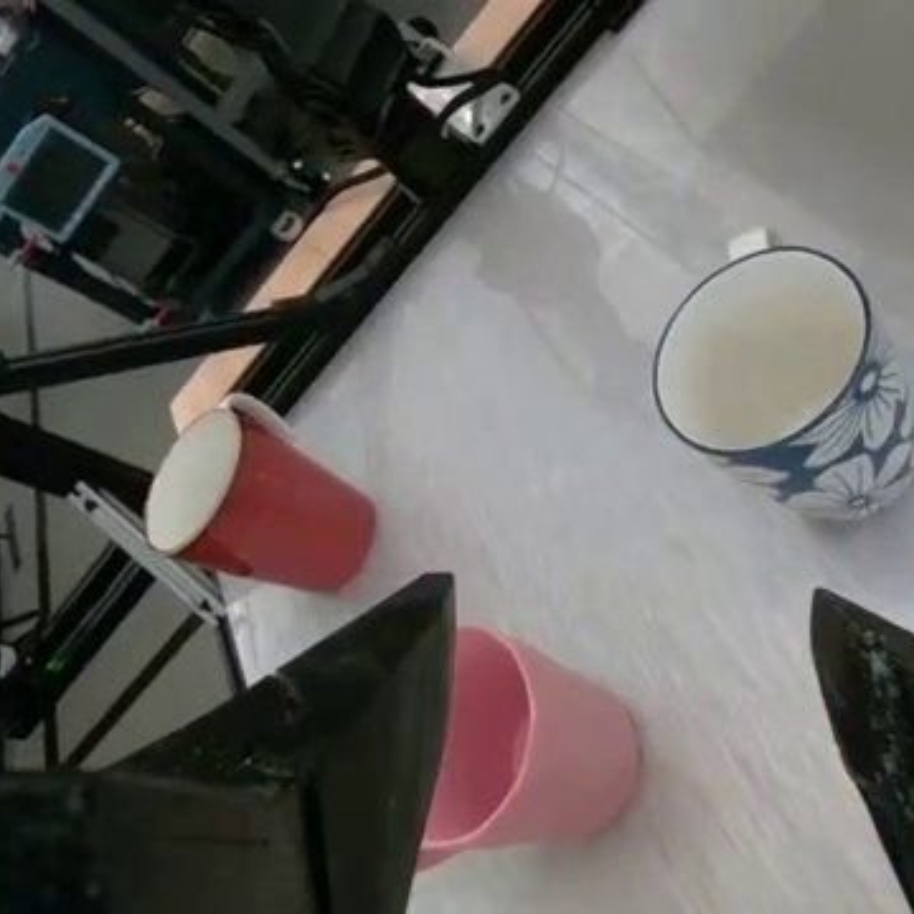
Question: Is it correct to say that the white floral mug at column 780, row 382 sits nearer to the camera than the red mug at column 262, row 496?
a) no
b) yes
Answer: b)

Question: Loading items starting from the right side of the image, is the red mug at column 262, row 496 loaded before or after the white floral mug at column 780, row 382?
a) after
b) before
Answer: a)

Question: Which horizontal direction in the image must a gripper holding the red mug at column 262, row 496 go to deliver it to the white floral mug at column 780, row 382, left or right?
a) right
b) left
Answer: a)

